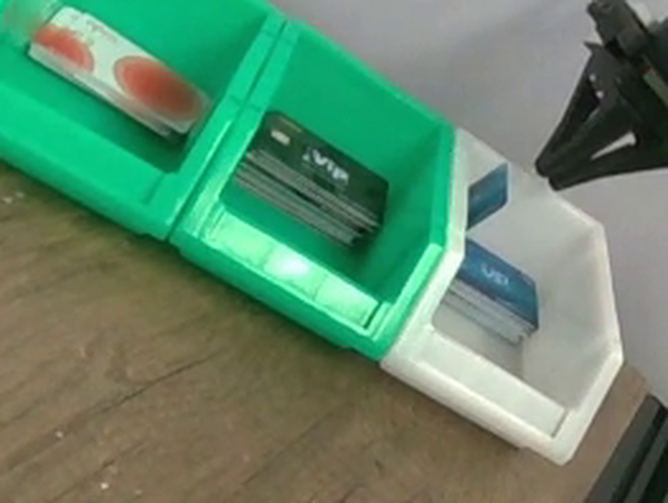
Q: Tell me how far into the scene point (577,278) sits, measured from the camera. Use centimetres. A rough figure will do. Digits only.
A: 62
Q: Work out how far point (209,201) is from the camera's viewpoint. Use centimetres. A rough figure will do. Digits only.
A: 48
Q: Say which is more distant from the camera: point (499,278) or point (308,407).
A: point (499,278)
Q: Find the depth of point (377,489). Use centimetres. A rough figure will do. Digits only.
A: 48
